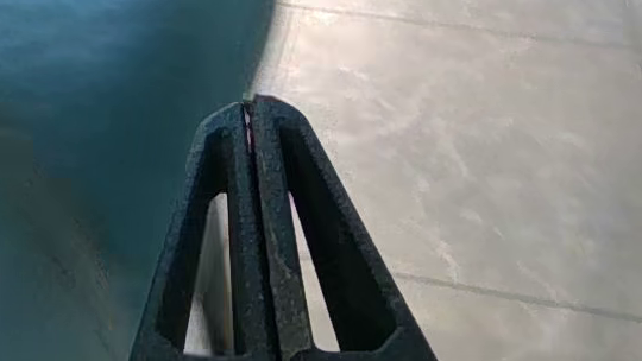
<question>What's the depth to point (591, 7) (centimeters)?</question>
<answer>Somewhere near 155.7 centimeters.</answer>
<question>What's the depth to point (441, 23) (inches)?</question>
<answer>Approximately 58.1 inches.</answer>
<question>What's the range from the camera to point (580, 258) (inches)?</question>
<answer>Approximately 43.1 inches.</answer>
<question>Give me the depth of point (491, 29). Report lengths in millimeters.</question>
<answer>Maybe 1475 millimeters.</answer>
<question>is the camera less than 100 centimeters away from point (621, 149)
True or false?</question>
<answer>False</answer>
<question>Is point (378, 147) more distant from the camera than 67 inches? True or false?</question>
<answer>False</answer>
